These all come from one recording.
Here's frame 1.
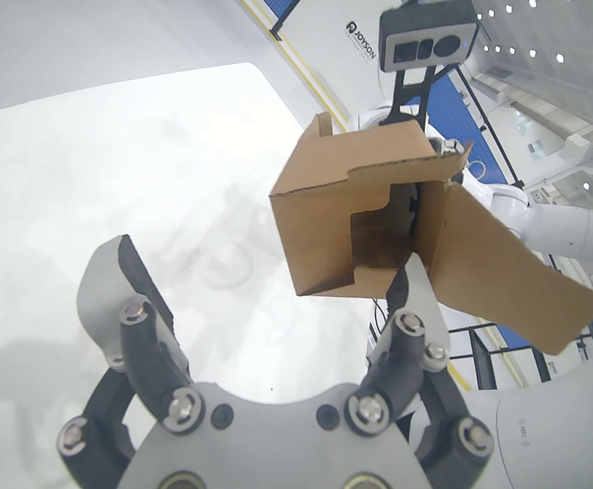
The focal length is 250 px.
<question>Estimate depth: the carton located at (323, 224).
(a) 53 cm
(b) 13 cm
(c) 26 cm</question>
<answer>(b)</answer>
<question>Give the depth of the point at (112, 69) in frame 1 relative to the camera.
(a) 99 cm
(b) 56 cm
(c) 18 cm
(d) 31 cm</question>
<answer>(a)</answer>
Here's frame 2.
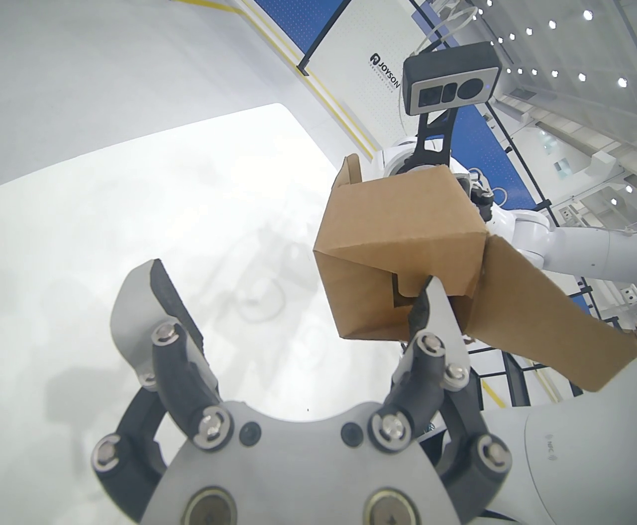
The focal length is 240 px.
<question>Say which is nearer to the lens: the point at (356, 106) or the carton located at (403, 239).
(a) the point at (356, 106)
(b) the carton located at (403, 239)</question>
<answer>(b)</answer>
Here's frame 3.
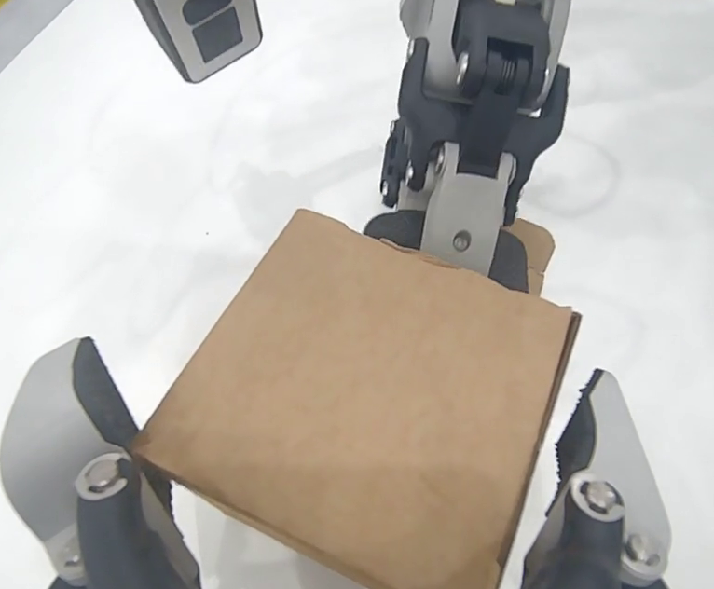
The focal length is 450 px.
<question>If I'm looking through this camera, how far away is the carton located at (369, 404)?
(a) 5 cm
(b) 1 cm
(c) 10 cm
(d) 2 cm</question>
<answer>(c)</answer>
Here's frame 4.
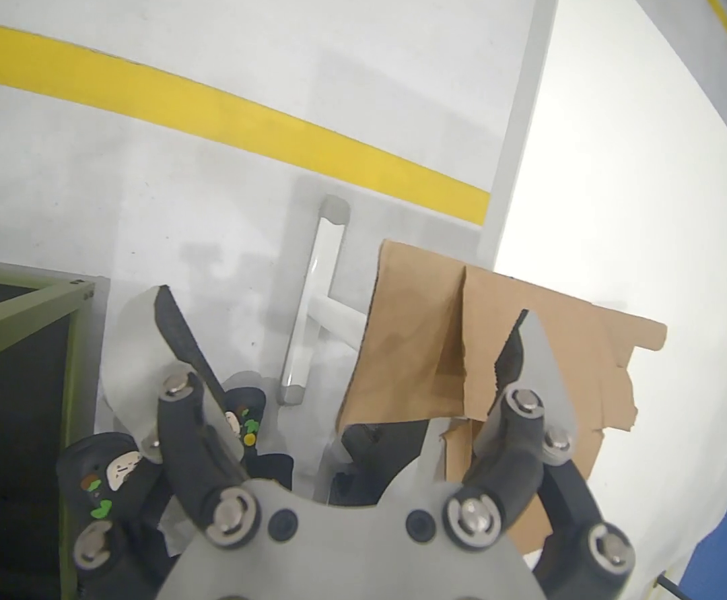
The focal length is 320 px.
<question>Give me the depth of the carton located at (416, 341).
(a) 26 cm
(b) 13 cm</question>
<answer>(b)</answer>
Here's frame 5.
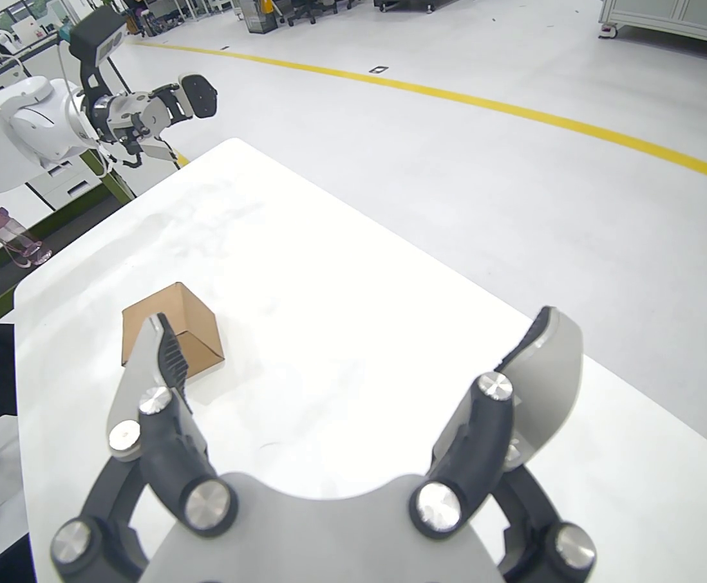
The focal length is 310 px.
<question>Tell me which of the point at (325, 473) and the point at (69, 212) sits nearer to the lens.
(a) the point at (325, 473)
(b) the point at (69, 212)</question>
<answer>(a)</answer>
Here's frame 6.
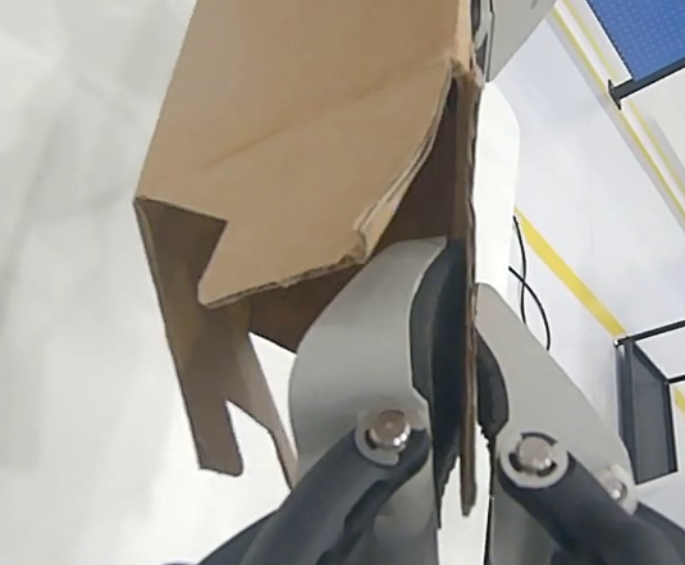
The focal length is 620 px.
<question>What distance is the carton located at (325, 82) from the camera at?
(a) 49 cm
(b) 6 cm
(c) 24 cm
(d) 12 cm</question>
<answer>(d)</answer>
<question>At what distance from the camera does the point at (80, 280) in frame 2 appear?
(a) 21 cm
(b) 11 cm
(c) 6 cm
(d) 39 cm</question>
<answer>(a)</answer>
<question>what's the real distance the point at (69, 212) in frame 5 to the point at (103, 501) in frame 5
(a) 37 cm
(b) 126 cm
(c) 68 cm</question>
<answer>(b)</answer>
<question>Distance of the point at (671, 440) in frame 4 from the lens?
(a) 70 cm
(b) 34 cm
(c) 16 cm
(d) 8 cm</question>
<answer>(b)</answer>
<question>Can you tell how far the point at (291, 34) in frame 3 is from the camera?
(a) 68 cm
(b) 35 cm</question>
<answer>(b)</answer>
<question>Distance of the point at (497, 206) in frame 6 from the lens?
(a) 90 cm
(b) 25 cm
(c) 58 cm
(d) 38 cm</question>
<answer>(c)</answer>
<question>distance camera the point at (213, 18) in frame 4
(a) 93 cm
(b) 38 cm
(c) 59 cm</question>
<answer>(c)</answer>
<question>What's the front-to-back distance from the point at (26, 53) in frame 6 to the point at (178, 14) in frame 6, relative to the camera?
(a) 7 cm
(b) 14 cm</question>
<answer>(a)</answer>
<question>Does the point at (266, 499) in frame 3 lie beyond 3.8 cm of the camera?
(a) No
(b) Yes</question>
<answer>(b)</answer>
